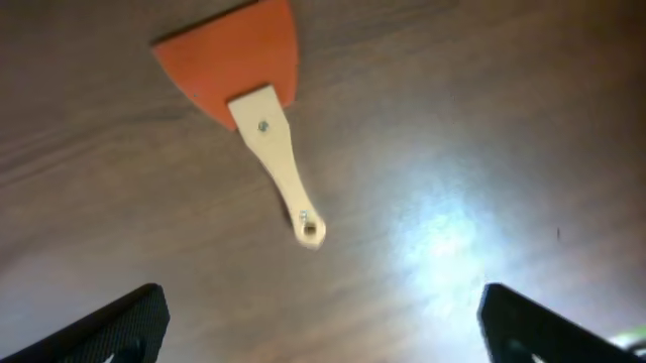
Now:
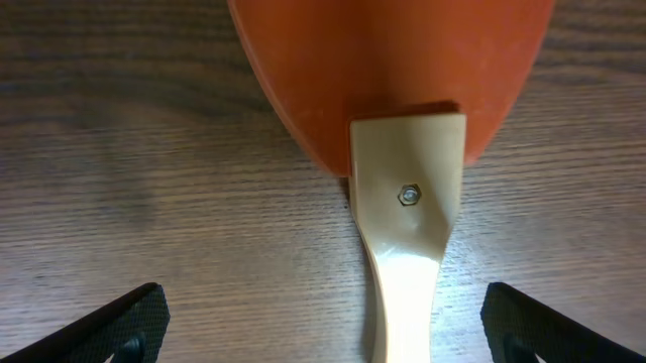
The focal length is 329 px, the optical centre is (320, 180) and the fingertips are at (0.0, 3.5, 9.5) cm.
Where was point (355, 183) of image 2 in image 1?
[241, 129]
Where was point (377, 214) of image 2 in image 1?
[255, 140]
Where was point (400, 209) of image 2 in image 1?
[262, 134]
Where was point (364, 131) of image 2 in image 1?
[232, 105]
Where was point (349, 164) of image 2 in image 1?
[234, 123]
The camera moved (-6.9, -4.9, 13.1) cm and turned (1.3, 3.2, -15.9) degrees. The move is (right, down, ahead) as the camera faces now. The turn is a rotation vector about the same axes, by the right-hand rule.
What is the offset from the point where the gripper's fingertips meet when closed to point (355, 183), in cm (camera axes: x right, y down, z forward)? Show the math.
In image 1: (241, 129)
Lens distortion: small
Corrected for the turn = (241, 129) rotated by (-1.3, -3.2, 15.9) degrees = (238, 113)
Disparity in x = 238 - 355 = -117 px
Pixels from centre = 238 - 320 = -82 px
Depth = (focal length * move right - pixels from centre * move ahead) / disparity = (329 * (-6.9) - (-82) * 13.1) / (-117) = (-2270.1 - (-1074.2)) / (-117) = -1195.9 / (-117) = 10.2 cm
Right of the camera = (x - centre x) * depth / focal length = (355 - 320) * 10.2 / 329 = 1.1 cm
Down from the camera = (y - centre y) * depth / focal length = (183 - 180) * 10.2 / 329 = 0.1 cm
Offset = (right, down, depth) - fingertips = (1.1, 0.1, 10.2) - (0.0, 3.5, 9.5) = (1.1, -3.4, 0.7) cm
Would closing now pinch that exact spot? no
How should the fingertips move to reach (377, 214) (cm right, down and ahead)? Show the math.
In image 1: (255, 140)
Lens distortion: small
Corrected for the turn = (255, 140) rotated by (-1.3, -3.2, 15.9) degrees = (249, 128)
Disparity in x = 249 - 377 = -128 px
Pixels from centre = 249 - 320 = -71 px
Depth = (focal length * move right - pixels from centre * move ahead) / disparity = (329 * (-6.9) - (-71) * 13.1) / (-128) = (-2270.1 - (-930.1)) / (-128) = -1340 / (-128) = 10.5 cm
Right of the camera = (x - centre x) * depth / focal length = (377 - 320) * 10.5 / 329 = 1.8 cm
Down from the camera = (y - centre y) * depth / focal length = (214 - 180) * 10.5 / 329 = 1.1 cm
Offset = (right, down, depth) - fingertips = (1.8, 1.1, 10.5) - (0.0, 3.5, 9.5) = (1.8, -2.4, 1.0) cm
Would closing now pinch that exact spot? no
